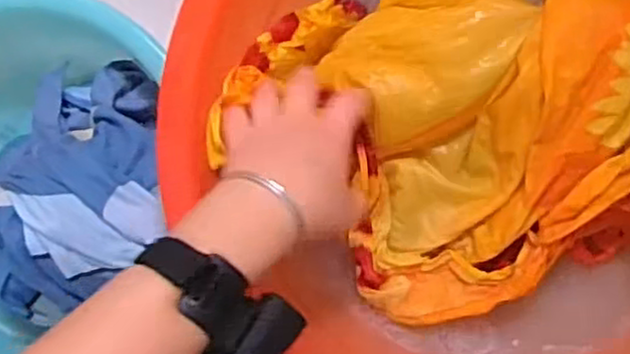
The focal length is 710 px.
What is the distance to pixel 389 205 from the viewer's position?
0.564 m

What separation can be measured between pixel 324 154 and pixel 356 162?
0.069 meters

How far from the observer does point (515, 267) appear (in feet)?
1.718

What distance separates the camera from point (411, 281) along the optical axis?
0.557 m

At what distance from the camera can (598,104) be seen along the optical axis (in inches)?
18.73

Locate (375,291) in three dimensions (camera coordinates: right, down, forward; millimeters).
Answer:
(49, 87, 562)

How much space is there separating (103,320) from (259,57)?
0.253 m

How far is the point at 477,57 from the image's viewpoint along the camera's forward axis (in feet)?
1.682

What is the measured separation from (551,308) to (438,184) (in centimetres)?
12.8

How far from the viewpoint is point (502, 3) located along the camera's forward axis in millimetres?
509

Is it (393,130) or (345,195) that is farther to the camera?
(393,130)

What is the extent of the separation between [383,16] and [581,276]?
25.2 cm

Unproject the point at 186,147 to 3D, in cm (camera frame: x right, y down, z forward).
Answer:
(-8.5, -2.1, 47.9)

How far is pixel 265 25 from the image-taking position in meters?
0.526

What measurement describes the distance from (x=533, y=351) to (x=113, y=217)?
0.326 meters

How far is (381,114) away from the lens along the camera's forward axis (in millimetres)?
527

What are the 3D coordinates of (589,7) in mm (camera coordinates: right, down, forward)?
(197, -121, 484)

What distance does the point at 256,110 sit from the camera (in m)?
0.478

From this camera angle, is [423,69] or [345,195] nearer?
[345,195]

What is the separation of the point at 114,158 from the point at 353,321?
0.217 m
